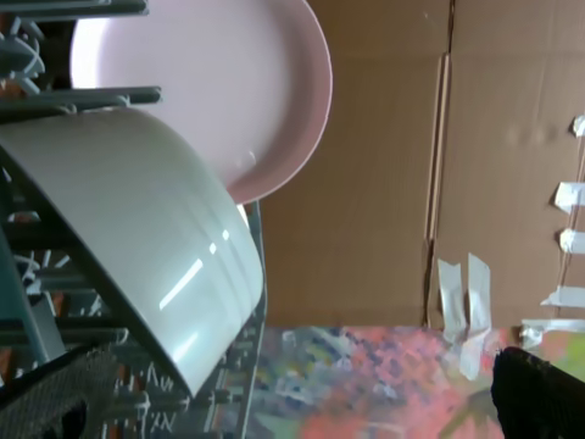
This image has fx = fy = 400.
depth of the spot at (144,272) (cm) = 11
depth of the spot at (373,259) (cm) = 89
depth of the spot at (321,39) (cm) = 30
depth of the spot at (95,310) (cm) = 30
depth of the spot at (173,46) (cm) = 29
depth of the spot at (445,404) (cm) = 101
